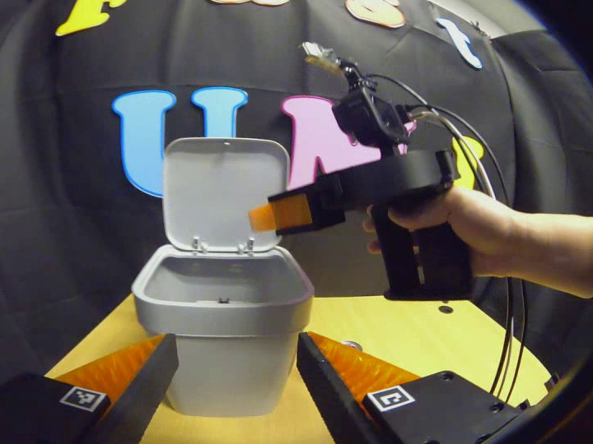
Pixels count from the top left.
What's the distance from my viewpoint to the table at <426, 331>? (in cm) Use a full sentence.
=> The distance from the camera to the table at <426, 331> comes out to 62.5 centimeters.
Need the closer of the point at <276, 129> and the grey bin at <223, 315> to the camera. Use a full sentence.
=> Comparing the point at <276, 129> with the grey bin at <223, 315>, the nearer to the camera is the grey bin at <223, 315>.
The point at <370, 60> further away than the point at <180, 395>?
=> yep
At what distance from the camera does the point at <69, 199> appear? (in cm) Use a full sentence.
=> Seen from the camera, the point at <69, 199> lies at a depth of 54.6 centimeters.
Give the depth of the point at <357, 48> relative to the camera. (in cm) Use a full sentence.
=> Seen from the camera, the point at <357, 48> lies at a depth of 54.3 centimeters.
Say whether the point at <431, 143> is located less than 100 centimeters from the camera that shot this.
=> yep
Give me the depth of the point at <29, 204>. (in cm) Use a full sentence.
=> The z-distance from the camera to the point at <29, 204> is 46.1 centimeters.
